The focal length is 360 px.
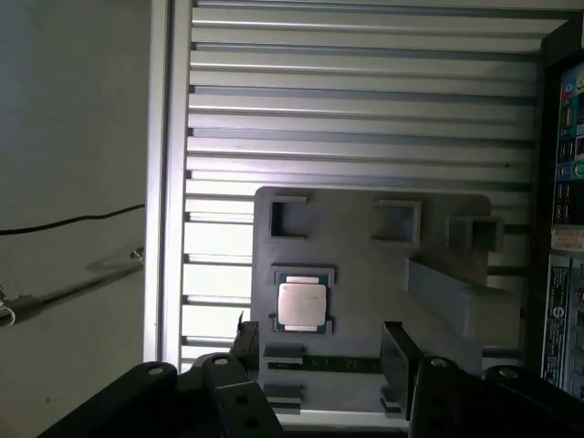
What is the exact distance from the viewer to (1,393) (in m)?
1.208

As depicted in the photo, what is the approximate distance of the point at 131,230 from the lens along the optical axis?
3.821ft

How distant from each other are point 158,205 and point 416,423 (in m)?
0.308

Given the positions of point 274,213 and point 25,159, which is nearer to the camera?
point 274,213

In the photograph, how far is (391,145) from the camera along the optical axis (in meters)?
0.335

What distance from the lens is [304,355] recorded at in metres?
0.336

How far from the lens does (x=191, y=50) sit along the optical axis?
1.104ft

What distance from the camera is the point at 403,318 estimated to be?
0.334 meters

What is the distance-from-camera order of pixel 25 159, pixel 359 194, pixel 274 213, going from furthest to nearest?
pixel 25 159, pixel 359 194, pixel 274 213

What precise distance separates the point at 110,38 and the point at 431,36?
1.161 meters

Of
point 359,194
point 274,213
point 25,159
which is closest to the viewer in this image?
point 274,213

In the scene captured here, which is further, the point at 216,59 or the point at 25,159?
the point at 25,159

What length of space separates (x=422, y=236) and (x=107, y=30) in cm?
125.5

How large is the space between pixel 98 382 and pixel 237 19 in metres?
1.283

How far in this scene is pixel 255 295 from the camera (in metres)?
0.335

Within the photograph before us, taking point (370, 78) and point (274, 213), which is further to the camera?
point (370, 78)

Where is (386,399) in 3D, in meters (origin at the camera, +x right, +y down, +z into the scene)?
(0.085, 0.159, 0.324)

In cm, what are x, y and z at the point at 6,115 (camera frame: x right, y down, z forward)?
(-91.8, -34.7, 114.5)

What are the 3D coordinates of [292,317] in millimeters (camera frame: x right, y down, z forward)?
(0, 83, 320)

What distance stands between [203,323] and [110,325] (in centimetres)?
101.7

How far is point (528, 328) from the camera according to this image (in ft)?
1.072

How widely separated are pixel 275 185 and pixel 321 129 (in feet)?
0.224

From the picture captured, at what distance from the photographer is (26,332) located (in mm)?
1186
